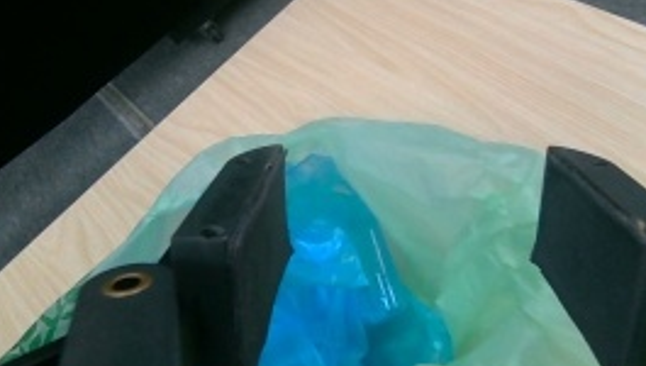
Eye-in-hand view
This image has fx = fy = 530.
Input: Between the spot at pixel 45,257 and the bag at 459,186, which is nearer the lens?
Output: The bag at 459,186.
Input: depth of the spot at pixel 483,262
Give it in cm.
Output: About 18.4cm.
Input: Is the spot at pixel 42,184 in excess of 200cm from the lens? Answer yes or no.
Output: No.
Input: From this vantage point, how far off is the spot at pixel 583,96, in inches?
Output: About 12.3in.
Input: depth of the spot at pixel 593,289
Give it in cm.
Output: About 8.1cm.
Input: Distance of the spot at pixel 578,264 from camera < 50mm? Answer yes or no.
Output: No.
